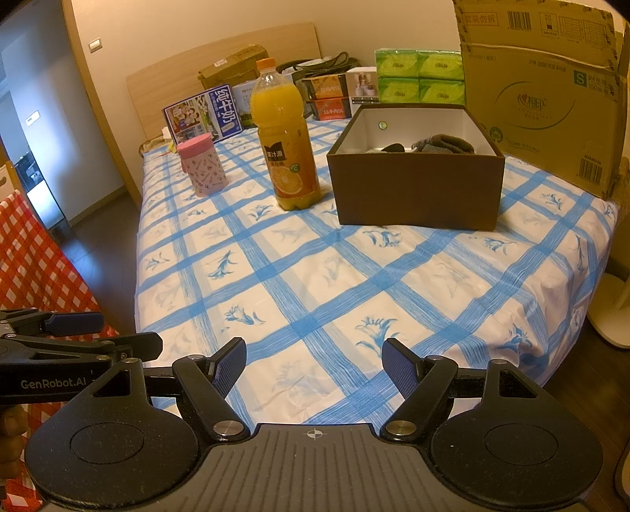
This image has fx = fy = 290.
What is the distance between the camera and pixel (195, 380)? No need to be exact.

Around 8 cm

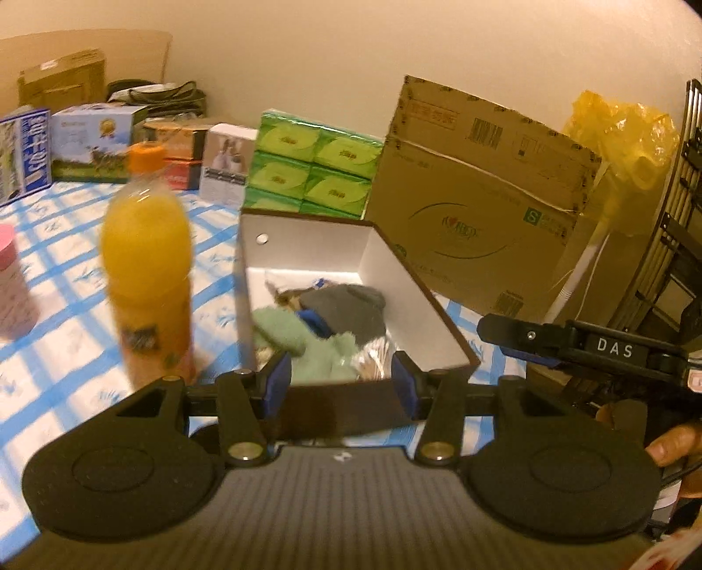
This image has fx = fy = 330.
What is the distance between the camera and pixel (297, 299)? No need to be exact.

Around 50 cm

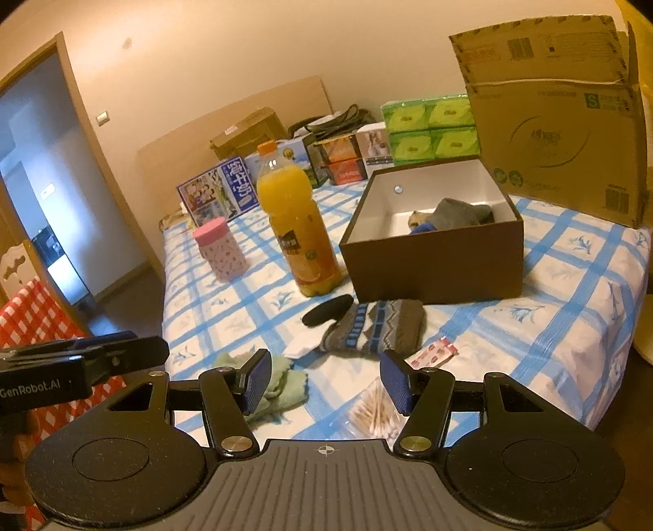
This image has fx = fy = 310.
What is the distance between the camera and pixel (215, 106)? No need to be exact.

Around 162 cm

